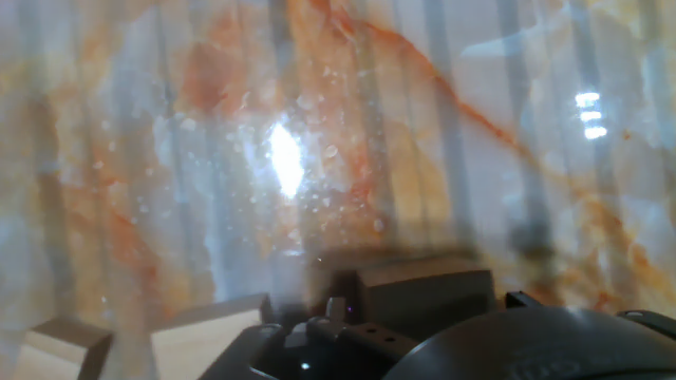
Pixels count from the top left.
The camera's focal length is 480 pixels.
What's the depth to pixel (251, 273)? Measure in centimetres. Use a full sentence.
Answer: From the lens, pixel (251, 273) is about 27.0 centimetres away.
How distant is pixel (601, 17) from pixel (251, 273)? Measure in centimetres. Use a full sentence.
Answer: The distance separating pixel (251, 273) and pixel (601, 17) is roughly 26.1 centimetres.
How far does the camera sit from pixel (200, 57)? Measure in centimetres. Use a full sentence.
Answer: The image puts pixel (200, 57) at a depth of 27.2 centimetres.
